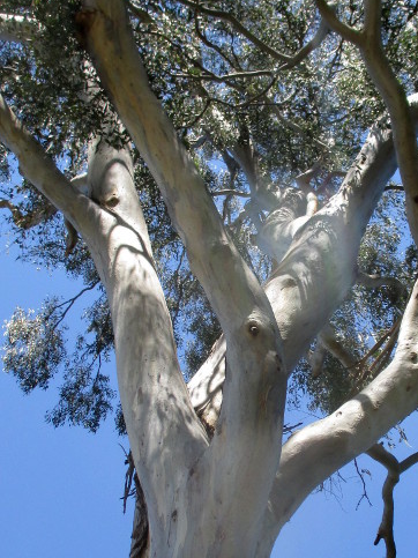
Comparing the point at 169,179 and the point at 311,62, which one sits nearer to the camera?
the point at 169,179

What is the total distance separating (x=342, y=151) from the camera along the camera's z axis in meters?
6.95

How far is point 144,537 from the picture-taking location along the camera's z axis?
2.98 m

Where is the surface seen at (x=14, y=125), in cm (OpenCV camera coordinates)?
(-90, -71, 394)

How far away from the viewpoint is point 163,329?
3.17 meters

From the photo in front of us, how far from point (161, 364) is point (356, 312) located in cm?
520

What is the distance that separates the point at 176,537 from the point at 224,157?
5295mm

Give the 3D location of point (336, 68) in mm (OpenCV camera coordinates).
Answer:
(1166, -1902, 7391)

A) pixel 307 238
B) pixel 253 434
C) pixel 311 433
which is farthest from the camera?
pixel 307 238

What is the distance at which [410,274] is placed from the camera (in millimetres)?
7756

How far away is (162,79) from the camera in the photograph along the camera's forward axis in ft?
17.3

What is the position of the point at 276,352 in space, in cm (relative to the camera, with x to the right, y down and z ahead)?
(22, 24, 264)

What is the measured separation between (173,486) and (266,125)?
4.61 meters

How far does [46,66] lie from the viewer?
14.7ft

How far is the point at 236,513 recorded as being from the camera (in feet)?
7.96

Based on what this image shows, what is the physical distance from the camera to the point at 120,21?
3.54 m

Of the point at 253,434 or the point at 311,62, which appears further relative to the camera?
the point at 311,62

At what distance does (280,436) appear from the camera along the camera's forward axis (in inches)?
101

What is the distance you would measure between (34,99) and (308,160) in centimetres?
287

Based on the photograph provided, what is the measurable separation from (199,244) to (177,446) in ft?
2.33

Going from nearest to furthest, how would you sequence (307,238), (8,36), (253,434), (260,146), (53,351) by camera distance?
1. (253,434)
2. (307,238)
3. (8,36)
4. (260,146)
5. (53,351)

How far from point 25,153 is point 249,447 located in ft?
6.60

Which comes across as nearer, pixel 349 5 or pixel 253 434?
pixel 253 434
